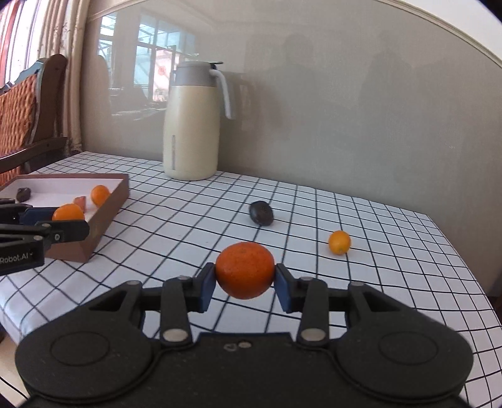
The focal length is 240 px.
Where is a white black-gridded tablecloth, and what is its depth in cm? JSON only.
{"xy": [194, 226], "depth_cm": 35.9}
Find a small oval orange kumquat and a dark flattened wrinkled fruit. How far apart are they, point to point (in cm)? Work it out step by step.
Small oval orange kumquat: pixel (339, 242), depth ≈ 31.4 cm
Dark flattened wrinkled fruit: pixel (261, 212), depth ≈ 36.9 cm
Offset across the image ≈ 11.6 cm
Depth offset = 36.9 - 31.4 = 5.5 cm
Straight-line distance = √(offset across the image² + depth offset²) = √(11.6² + 5.5²) = 12.8 cm
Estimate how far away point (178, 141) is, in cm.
47.6
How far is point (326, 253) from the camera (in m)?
0.326
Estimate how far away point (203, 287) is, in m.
0.101
